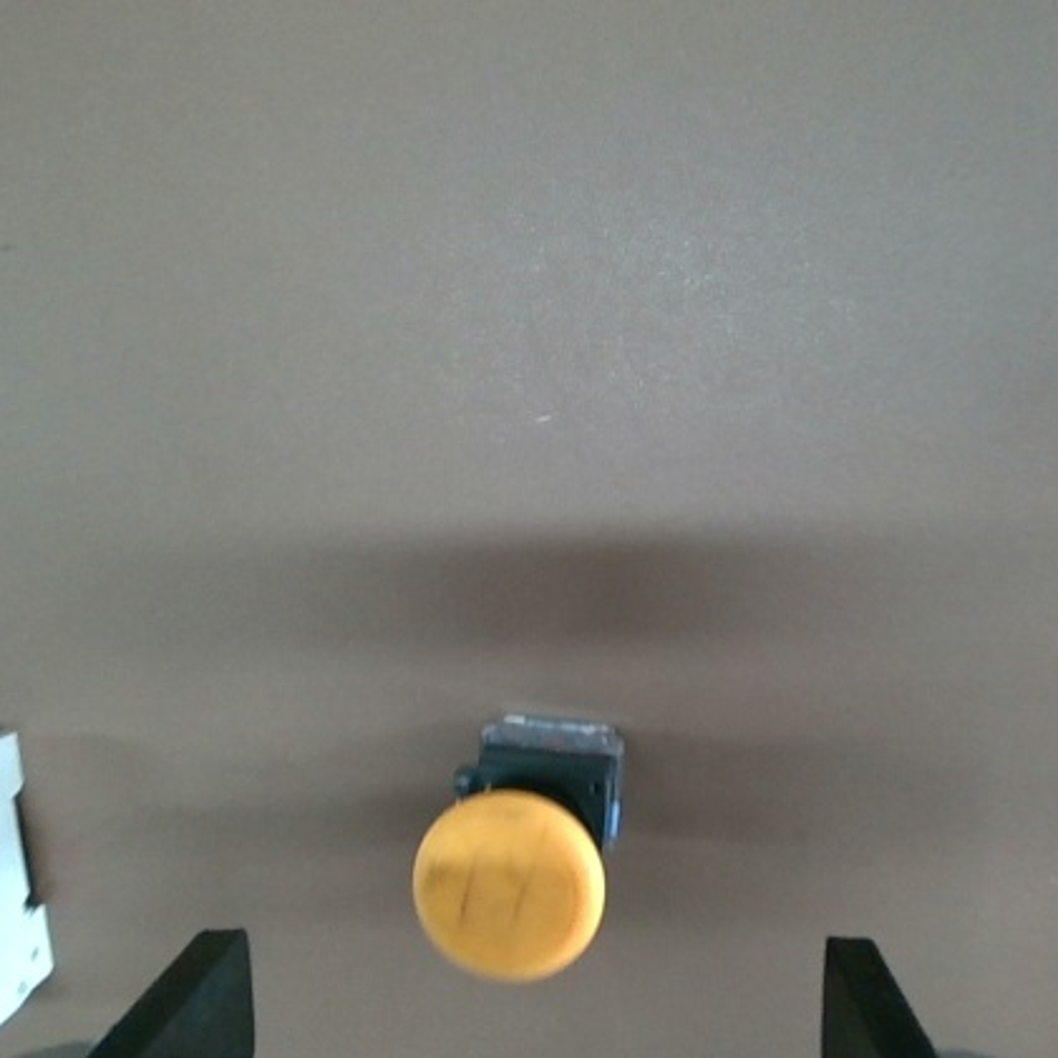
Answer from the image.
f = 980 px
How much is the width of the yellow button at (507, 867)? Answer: 4 cm
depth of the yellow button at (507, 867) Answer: 19 cm
